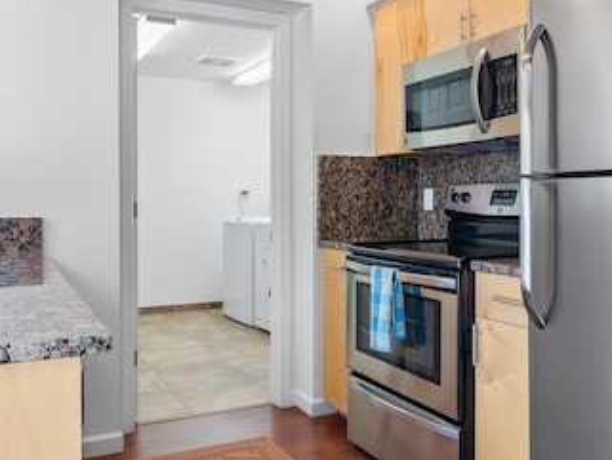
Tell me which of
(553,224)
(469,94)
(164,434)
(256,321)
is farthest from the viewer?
(256,321)

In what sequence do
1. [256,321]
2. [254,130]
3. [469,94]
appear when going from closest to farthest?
1. [469,94]
2. [256,321]
3. [254,130]

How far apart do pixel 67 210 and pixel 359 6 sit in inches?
72.1

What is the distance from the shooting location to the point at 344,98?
3.34 meters

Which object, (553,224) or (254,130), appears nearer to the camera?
(553,224)

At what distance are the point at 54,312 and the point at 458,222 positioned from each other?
2.16 metres

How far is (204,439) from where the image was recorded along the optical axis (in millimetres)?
3046

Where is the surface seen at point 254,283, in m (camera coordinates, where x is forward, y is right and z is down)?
(5.44, -0.44, 0.44)

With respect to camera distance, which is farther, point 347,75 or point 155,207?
point 155,207

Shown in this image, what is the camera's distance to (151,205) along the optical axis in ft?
20.3

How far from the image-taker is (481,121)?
2.48 metres

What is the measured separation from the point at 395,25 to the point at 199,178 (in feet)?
11.8

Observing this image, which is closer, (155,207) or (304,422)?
(304,422)

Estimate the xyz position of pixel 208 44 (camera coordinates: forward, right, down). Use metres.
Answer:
(4.92, -0.76, -1.45)

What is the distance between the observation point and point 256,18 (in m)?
3.34

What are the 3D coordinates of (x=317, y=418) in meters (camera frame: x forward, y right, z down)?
(3.34, 0.06, 0.96)

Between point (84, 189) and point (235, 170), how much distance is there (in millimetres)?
3793

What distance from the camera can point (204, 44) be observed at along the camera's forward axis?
493cm

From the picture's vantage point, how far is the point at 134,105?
10.1ft

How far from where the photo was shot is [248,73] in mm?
5979

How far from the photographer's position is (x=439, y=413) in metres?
2.39

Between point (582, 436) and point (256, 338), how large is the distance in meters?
3.68

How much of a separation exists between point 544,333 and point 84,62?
2.17 meters
